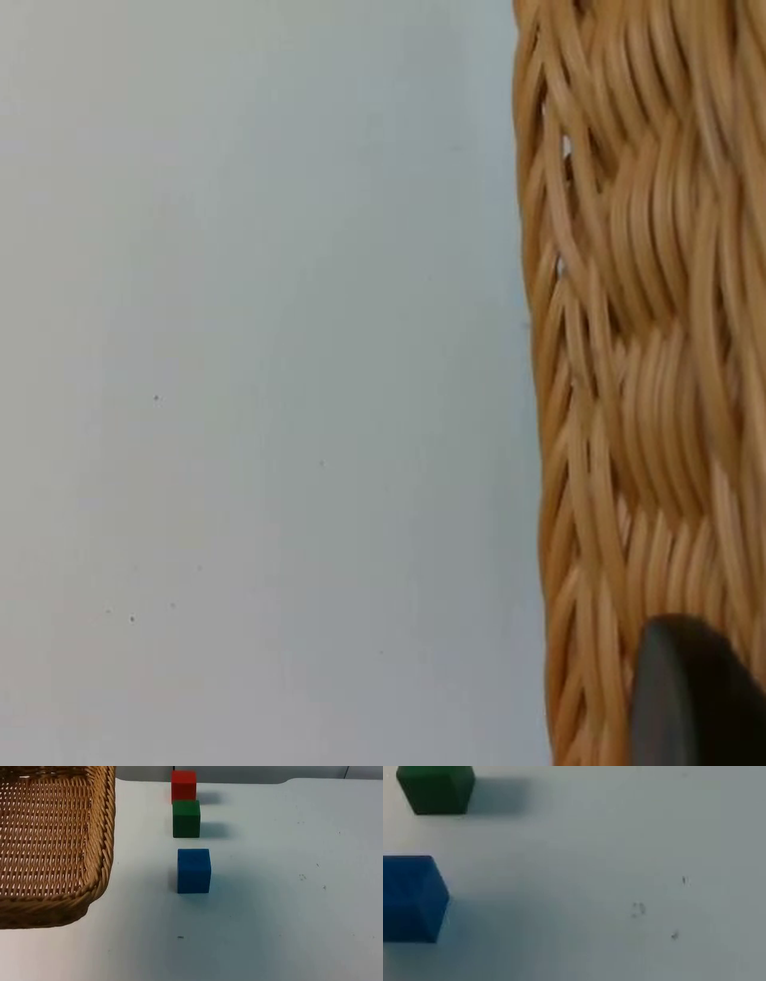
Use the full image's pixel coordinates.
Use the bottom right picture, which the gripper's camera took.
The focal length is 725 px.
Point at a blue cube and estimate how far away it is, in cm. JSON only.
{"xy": [401, 897], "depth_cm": 54.3}
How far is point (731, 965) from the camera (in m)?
0.524
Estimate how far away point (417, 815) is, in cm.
67.1
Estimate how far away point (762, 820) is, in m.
0.604
